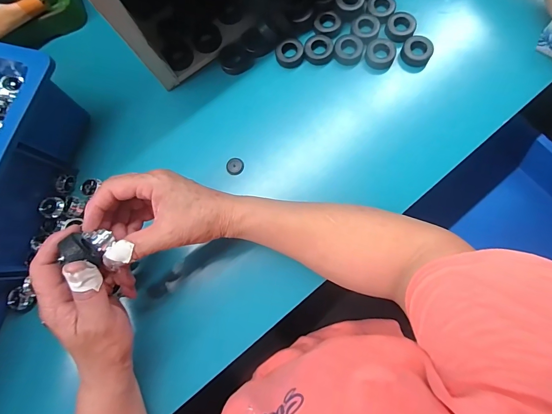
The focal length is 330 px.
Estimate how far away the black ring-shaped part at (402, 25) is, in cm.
43.3
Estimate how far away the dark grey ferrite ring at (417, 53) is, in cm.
42.1
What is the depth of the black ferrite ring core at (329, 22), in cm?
43.9
